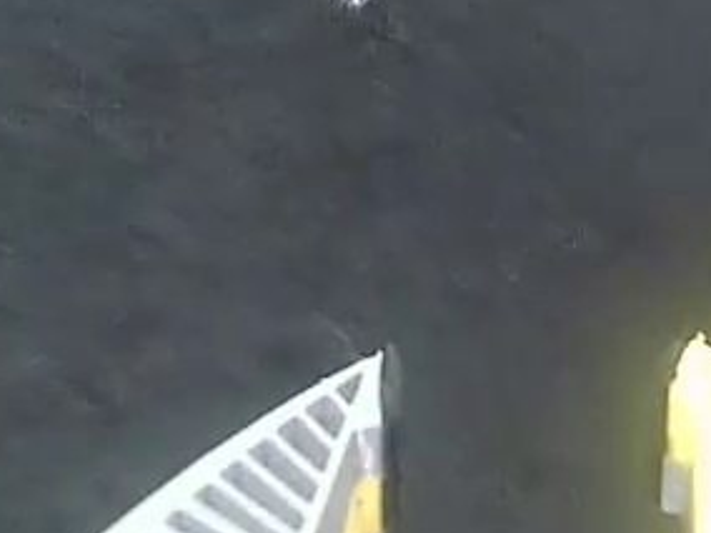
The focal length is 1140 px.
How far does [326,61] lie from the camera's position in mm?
228

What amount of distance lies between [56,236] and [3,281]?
0.011 meters

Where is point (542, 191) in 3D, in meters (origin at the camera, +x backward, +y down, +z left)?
(-0.234, -0.015, -0.039)

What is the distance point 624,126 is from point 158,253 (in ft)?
0.357

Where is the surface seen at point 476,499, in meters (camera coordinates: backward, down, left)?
(-0.204, 0.041, -0.022)

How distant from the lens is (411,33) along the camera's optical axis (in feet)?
0.781

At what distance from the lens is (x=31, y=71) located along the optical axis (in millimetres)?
207

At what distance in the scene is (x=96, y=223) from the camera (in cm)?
20.0

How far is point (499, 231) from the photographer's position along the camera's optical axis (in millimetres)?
227

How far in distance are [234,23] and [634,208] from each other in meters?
0.092

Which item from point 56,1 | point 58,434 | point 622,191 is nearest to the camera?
point 58,434

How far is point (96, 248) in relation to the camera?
19.9 centimetres

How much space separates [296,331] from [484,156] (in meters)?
0.057

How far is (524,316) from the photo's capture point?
0.726 feet

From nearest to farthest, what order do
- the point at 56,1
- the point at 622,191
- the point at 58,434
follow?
the point at 58,434 < the point at 56,1 < the point at 622,191

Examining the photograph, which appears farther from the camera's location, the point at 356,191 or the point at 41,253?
the point at 356,191

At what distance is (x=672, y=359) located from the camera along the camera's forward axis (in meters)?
0.229

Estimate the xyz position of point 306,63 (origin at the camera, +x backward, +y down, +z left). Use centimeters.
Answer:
(-22.6, -4.0, 1.0)

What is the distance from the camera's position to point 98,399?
19.0cm

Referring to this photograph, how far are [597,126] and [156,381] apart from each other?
112 mm

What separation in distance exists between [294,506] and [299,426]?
0.014 metres

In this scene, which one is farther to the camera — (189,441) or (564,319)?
(564,319)

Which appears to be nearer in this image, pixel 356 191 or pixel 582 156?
pixel 356 191
